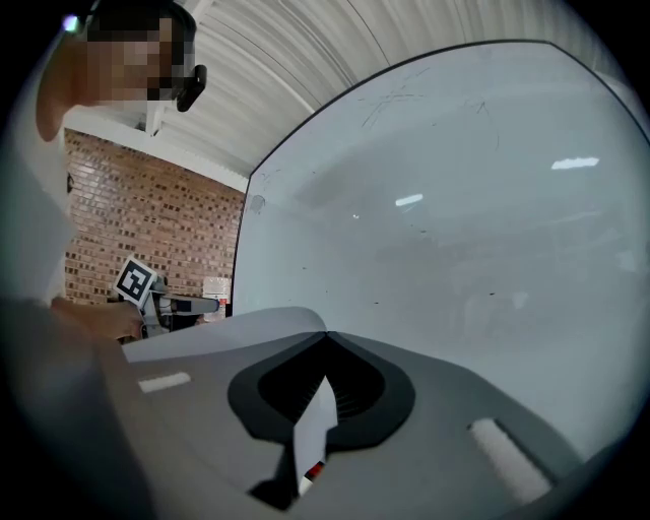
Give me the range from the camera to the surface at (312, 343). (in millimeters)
approx. 88 millimeters
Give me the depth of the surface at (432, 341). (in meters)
approx. 0.129 meters
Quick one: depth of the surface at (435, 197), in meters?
approx. 0.147 meters
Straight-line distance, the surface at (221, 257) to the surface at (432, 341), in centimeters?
approx. 183.4 centimeters
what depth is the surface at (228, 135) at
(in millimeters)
approx. 1165 millimeters
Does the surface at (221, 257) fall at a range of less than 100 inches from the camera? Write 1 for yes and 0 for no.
1
